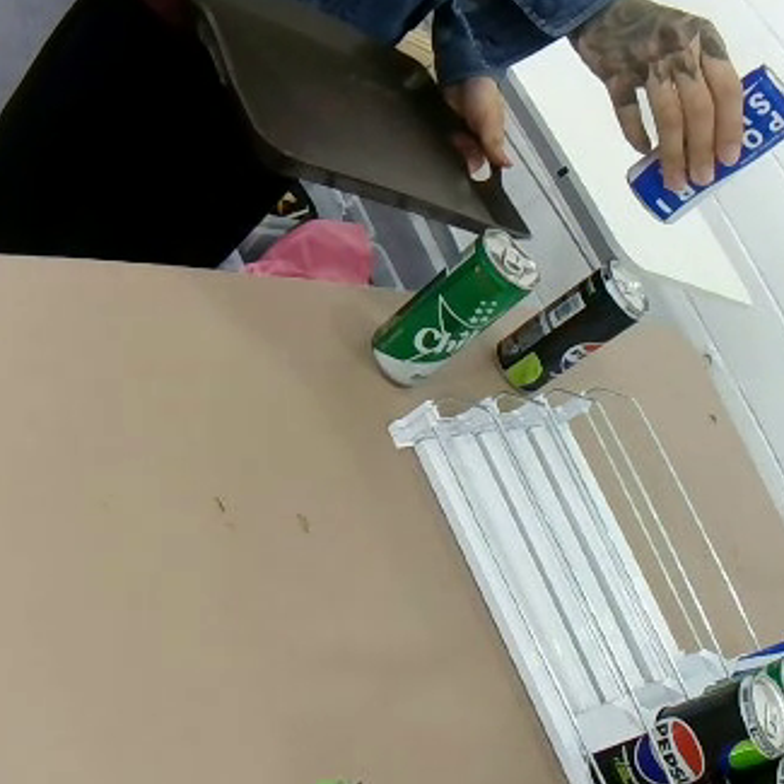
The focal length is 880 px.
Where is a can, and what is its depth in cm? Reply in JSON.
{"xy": [495, 273], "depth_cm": 56.0}
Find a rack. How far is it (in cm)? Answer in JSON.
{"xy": [563, 500], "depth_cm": 72.9}
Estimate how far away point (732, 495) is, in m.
1.032
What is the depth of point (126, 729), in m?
0.379
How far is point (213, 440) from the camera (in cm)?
49.3
